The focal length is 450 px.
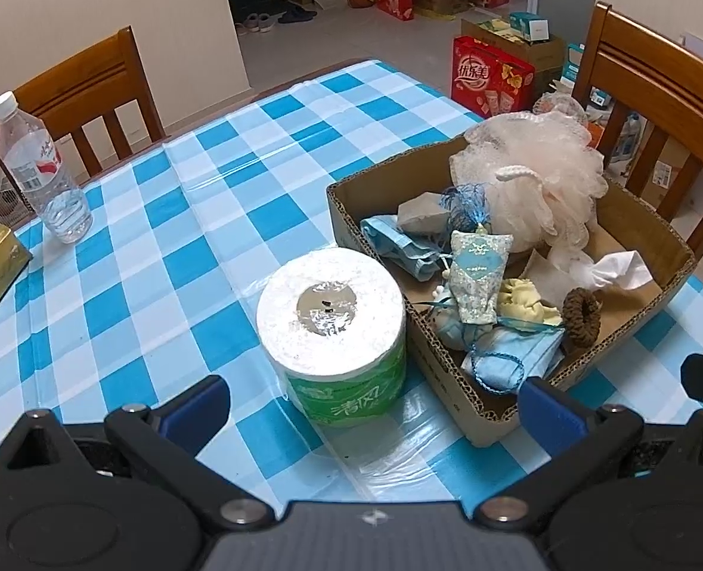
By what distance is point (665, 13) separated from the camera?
1.119 m

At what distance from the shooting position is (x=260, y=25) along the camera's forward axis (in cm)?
298.0

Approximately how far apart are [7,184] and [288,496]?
2.083 metres

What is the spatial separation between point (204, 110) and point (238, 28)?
1454mm

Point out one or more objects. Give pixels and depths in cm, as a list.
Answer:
- toilet roll [332,327]: 28.2 cm

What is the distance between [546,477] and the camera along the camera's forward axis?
65 mm

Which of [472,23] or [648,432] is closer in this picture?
[648,432]

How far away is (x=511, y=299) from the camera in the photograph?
32.4cm

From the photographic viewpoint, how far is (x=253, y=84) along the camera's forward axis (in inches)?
91.35

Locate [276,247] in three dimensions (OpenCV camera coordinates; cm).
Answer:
(-8.0, -4.1, 46.9)

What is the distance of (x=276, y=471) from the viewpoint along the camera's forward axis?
1.066 feet

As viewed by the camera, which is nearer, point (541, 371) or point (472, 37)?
point (541, 371)

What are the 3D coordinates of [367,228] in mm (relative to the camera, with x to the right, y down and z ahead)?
(15, -53, 409)

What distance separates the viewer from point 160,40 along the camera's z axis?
1.714 metres

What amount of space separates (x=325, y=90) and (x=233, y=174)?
23.1cm

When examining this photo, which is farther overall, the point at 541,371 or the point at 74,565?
the point at 541,371

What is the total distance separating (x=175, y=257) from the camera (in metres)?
0.477

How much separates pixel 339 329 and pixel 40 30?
2039mm
